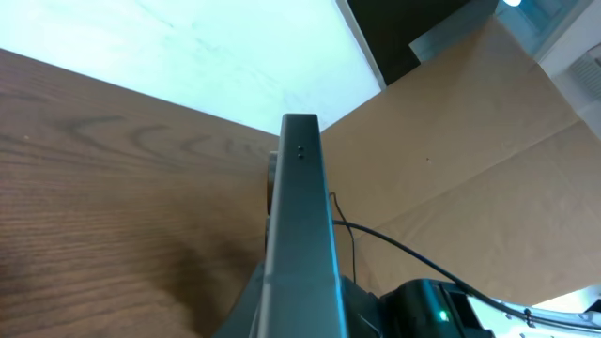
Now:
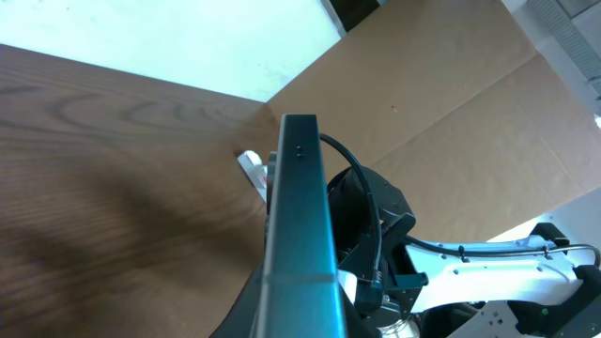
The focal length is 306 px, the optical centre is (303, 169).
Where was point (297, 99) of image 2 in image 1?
[334, 143]
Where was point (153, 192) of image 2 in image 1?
[201, 218]
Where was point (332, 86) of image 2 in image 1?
[369, 135]
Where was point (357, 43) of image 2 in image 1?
[396, 96]
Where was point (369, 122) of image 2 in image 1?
[403, 172]
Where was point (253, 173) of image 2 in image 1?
hidden
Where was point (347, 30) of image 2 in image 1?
[388, 84]
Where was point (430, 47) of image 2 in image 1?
[468, 106]
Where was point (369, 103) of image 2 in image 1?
[404, 154]
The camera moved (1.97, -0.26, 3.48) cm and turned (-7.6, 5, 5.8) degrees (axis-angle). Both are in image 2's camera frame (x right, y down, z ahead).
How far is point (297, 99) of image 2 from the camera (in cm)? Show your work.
Same point in image 1: (334, 143)
Lens distortion: small
Without the rotation = (334, 143) rotated by (7.6, -5, -5.8) degrees = (303, 100)
Disparity in x = 303 - 297 = 6 px, too small to triangulate
Depth by eye ≈ 110.8 cm
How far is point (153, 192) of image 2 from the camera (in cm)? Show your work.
Same point in image 1: (201, 218)
Lens distortion: small
Without the rotation = (201, 218) rotated by (7.6, -5, -5.8) degrees = (176, 190)
Disparity in x = 176 - 153 = 23 px
Pixels from centre = 176 - 303 = -127 px
Depth = (focal length · move right - pixels from centre · move ahead) / disparity = (306 · 1.97 - (-127) · 3.48) / 23 = (602.82 - (-441.96)) / 23 = 1044.78 / 23 = 45.4 cm
